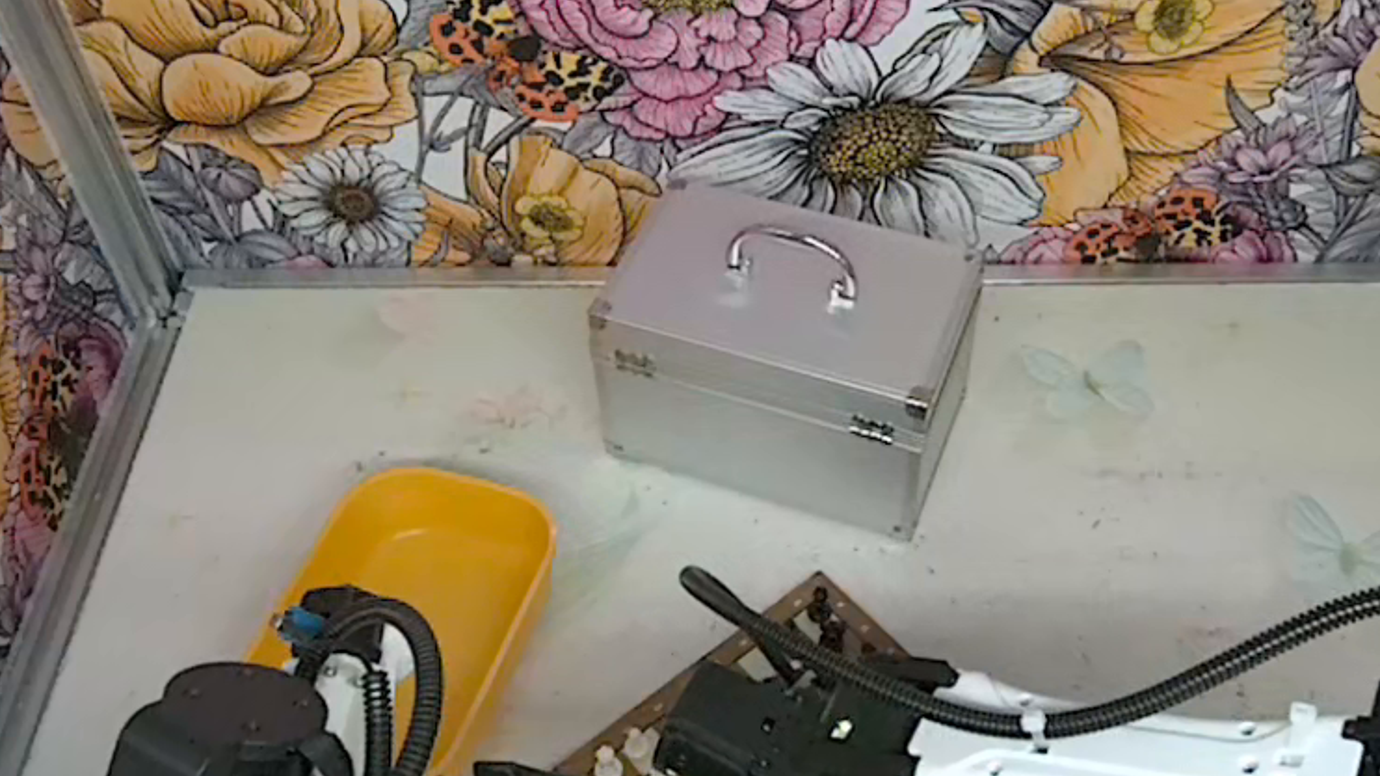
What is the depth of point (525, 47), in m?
1.111
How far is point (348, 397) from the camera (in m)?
1.165
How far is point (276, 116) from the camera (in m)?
1.163
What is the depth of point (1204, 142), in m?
1.195
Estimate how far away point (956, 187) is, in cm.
122.3
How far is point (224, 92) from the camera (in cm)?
114.3
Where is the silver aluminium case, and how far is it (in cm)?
(735, 341), 99.3 cm
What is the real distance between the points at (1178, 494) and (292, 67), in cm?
77.7
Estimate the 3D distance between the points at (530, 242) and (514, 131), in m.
0.123
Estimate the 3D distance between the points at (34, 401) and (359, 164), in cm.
31.8
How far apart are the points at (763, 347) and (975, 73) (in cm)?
32.0
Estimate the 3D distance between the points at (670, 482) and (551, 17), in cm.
37.0
